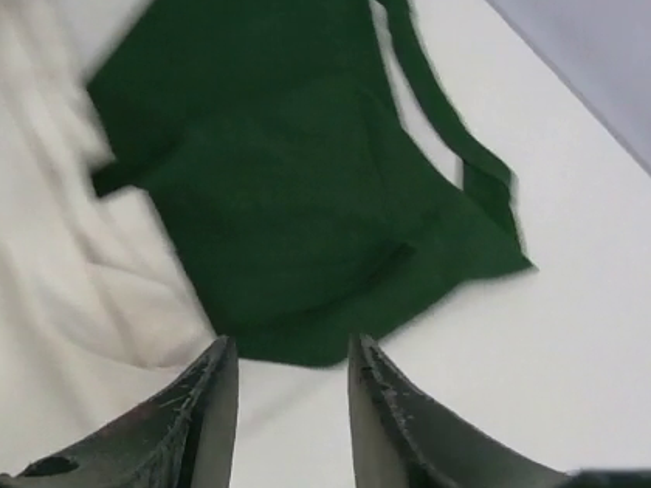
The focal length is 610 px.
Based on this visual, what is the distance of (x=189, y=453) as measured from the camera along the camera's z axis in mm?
88

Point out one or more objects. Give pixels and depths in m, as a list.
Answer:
- green sleeve (295, 188): 0.337 m

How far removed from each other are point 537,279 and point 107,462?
0.364m

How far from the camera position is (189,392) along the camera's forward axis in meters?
0.104

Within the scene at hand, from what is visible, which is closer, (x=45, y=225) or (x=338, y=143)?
(x=45, y=225)

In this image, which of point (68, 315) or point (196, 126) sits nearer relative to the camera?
point (68, 315)

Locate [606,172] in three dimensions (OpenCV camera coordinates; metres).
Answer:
(0.209, -0.053, 0.458)

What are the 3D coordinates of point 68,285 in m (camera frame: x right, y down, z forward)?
(-0.113, 0.019, 0.264)

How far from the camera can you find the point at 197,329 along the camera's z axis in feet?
0.911

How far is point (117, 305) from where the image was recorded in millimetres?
264

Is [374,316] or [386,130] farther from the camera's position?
[386,130]

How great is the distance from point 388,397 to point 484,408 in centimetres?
27.2

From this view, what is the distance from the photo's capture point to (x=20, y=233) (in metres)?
0.269

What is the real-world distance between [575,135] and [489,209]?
0.383 feet

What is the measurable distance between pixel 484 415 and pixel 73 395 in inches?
8.88

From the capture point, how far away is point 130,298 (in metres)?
0.264

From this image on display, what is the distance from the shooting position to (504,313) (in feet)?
1.245

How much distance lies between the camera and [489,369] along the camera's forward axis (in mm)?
363
